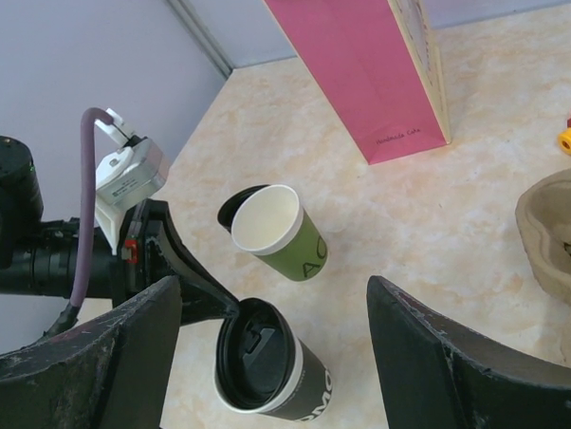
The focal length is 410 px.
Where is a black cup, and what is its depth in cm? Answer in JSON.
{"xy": [271, 376], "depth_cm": 34.8}
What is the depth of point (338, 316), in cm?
47.1
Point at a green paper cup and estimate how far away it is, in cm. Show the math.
Pixel: (274, 232)
Opposite edges: (251, 195), (302, 280)
Size in the image = sqrt((302 - 251)^2 + (280 - 195)^2) = 99 px
Physical size ≈ 11.8 cm
Depth = focal length * physical size / size in the image = 410 * 11.8 / 99 = 48.9 cm
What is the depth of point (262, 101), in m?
0.827
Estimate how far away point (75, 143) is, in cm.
77.1
